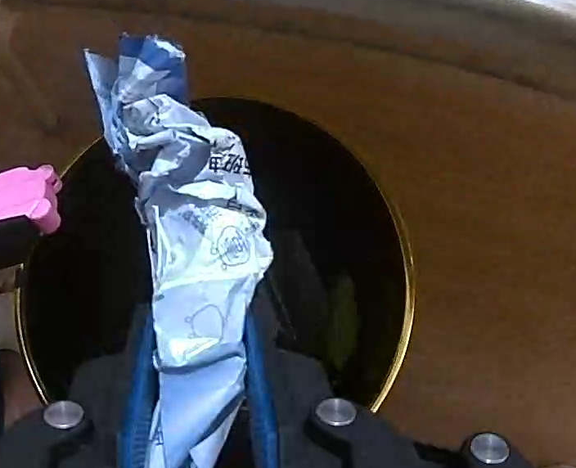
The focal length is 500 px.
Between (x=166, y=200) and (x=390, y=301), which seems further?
(x=390, y=301)

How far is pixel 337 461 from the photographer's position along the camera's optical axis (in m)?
0.074

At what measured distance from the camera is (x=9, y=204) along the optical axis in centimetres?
15.9

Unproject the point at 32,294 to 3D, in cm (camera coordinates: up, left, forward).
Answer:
(-4.2, 16.4, 29.5)

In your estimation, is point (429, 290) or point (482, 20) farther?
point (429, 290)

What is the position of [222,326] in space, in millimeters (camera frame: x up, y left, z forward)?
(-20, 14, 109)

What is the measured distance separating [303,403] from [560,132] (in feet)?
1.839

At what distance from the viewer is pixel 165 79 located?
0.125m

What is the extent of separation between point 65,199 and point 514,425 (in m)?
0.474

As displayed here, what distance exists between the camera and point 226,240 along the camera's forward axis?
11.8 centimetres

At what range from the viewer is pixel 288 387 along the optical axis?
0.089m

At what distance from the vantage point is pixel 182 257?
0.116 m

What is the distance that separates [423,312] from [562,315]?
0.522 ft

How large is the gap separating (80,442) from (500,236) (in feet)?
1.676

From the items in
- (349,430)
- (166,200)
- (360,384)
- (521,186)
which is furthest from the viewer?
(521,186)

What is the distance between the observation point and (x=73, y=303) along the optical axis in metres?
0.340

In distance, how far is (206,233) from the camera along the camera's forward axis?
0.118 meters

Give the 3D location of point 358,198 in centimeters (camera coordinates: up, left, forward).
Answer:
(2.0, -4.1, 28.9)

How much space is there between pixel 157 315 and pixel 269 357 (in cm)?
2.8

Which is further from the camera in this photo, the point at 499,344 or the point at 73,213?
the point at 499,344

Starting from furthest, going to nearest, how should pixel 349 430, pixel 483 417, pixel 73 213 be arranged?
pixel 483 417
pixel 73 213
pixel 349 430

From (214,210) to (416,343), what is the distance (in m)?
0.424

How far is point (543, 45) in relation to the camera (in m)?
0.097
